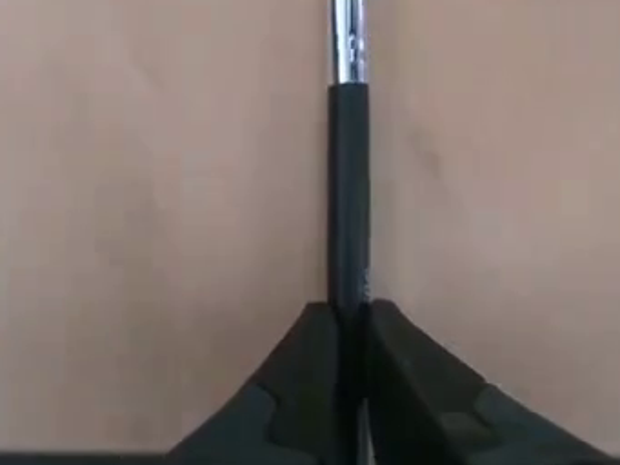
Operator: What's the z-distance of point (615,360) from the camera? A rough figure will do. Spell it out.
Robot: Eleven centimetres
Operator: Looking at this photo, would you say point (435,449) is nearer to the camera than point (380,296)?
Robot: Yes
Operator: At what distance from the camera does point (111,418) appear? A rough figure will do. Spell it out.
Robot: Ten centimetres
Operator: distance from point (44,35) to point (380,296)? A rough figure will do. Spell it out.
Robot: Seven centimetres
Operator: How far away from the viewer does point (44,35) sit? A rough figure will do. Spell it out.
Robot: Ten centimetres
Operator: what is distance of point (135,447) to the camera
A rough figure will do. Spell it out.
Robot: Ten centimetres
